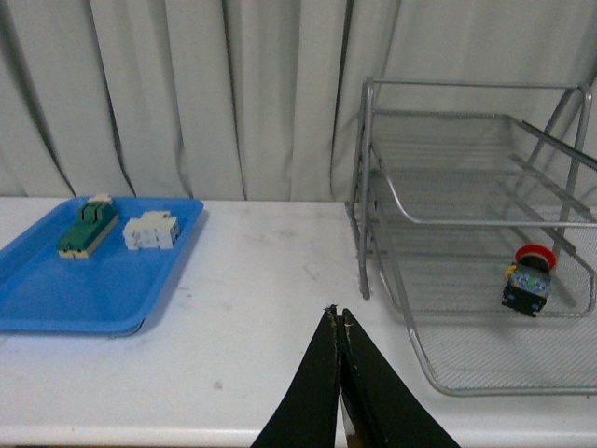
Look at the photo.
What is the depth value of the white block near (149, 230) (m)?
approximately 0.593m
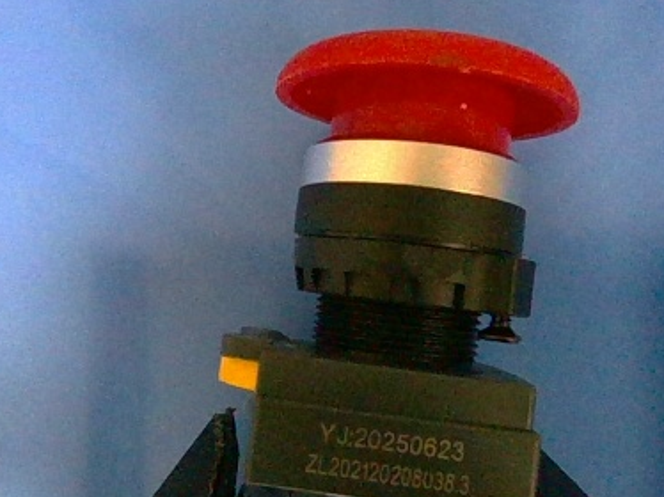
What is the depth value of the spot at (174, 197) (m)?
approximately 0.118m
